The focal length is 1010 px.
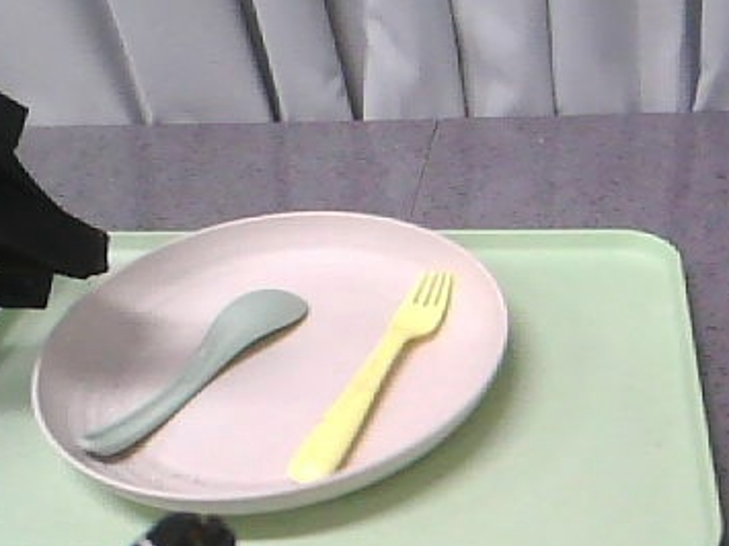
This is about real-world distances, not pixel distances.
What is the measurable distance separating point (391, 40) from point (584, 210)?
8.71 inches

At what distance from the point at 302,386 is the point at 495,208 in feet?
0.708

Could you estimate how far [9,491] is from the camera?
1.533 feet

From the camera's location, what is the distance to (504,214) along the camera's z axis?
2.115ft

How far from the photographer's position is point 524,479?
43.0 cm

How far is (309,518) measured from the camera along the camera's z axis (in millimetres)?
428

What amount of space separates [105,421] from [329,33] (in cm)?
39.3

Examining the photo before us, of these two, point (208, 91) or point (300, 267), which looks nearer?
point (300, 267)

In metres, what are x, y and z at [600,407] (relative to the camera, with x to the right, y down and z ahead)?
(0.110, 0.063, 0.464)

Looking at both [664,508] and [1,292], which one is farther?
[1,292]

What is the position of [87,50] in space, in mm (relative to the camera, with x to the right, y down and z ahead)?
(-212, -171, 814)

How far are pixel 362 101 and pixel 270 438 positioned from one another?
40.2 centimetres

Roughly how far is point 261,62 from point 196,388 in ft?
1.219

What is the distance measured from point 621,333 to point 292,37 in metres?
0.383

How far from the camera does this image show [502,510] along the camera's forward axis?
1.369 ft

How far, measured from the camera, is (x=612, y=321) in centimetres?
52.3

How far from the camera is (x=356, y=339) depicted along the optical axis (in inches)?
20.82

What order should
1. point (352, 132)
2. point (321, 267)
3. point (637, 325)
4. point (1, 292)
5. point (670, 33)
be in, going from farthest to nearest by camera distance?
point (352, 132) → point (670, 33) → point (321, 267) → point (637, 325) → point (1, 292)

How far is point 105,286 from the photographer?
0.551m

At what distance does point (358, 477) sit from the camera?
41.0 cm

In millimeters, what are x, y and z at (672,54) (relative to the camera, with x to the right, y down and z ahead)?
(228, -162, 739)

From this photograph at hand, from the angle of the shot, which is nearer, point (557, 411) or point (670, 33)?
point (557, 411)

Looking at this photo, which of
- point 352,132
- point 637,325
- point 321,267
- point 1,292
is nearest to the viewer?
point 1,292
